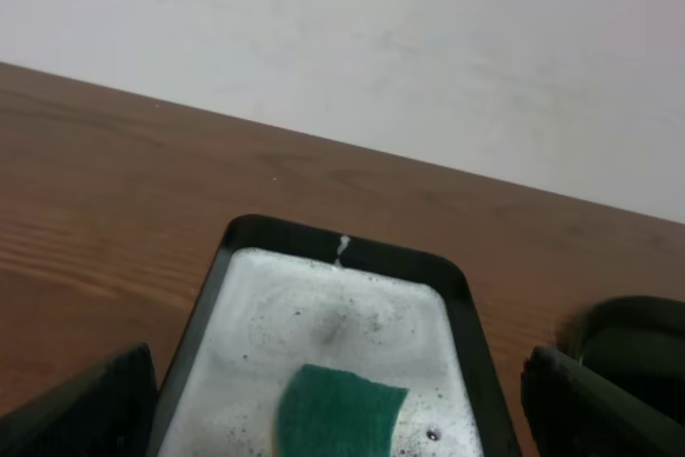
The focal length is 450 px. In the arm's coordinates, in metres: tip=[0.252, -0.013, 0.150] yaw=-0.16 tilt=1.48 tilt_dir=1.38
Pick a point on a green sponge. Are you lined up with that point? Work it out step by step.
Green sponge: pixel (339, 409)
Going straight down, the gripper lands: below the image
Offset right in the image ≈ 0.036 m
Offset up in the image ≈ 0.081 m
Image right, in the arm's axes = (cos(yaw), sin(yaw)) = (cos(-0.16), sin(-0.16)) = (0.987, -0.159)
Image up, in the arm's axes = (-sin(yaw), cos(yaw)) = (0.159, 0.987)
Move = offset right × image right + offset up × image up = 0.036 × (0.987, -0.159) + 0.081 × (0.159, 0.987) = (0.048, 0.074) m
New position = tip + move = (0.252, -0.013) + (0.048, 0.074) = (0.300, 0.061) m
Length of the move = √(0.048² + 0.074²) = 0.088 m
Lined up (within 0.02 m)? 0.088 ≥ 0.02, so no
